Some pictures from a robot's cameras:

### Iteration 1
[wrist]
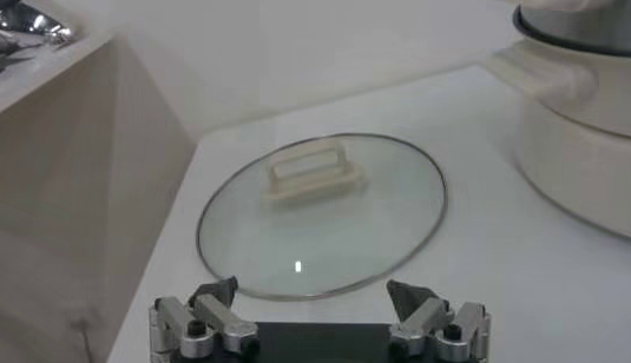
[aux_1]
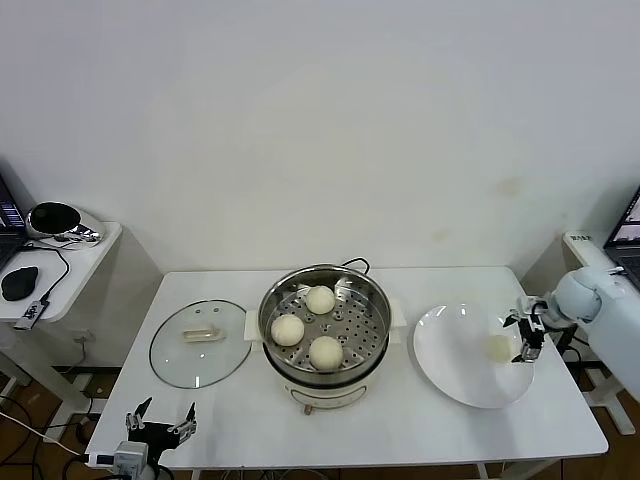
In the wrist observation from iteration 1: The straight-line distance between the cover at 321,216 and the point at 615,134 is 26.1 centimeters.

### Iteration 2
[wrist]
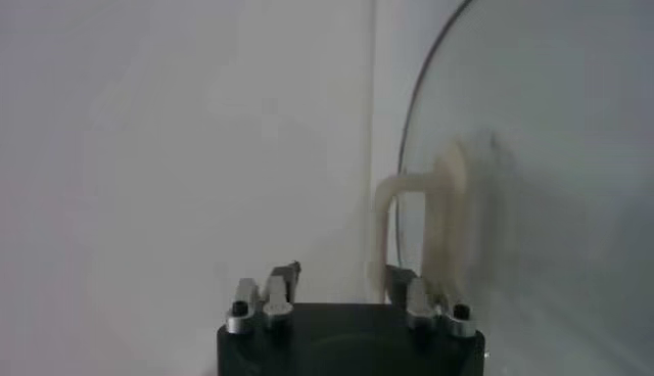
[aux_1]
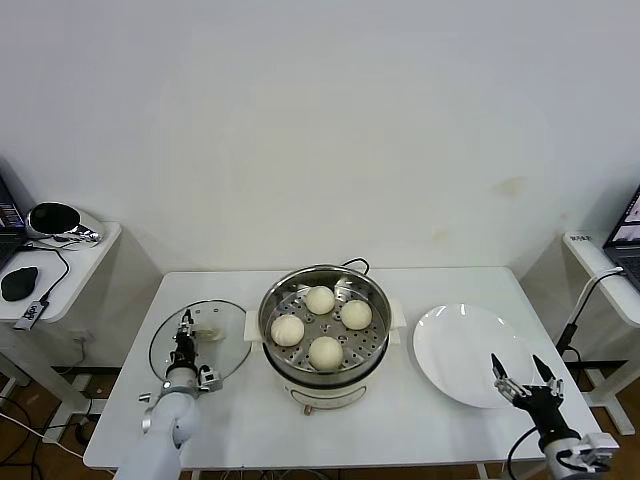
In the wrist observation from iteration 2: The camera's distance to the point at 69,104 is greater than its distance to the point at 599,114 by 25.7 centimeters.
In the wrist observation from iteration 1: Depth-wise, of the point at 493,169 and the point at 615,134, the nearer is the point at 615,134.
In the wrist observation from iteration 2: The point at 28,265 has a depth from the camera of 43.0 centimeters.
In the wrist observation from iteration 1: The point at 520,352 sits 26.5 centimeters from the camera.
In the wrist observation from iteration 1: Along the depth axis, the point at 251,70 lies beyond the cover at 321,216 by 20.2 centimeters.
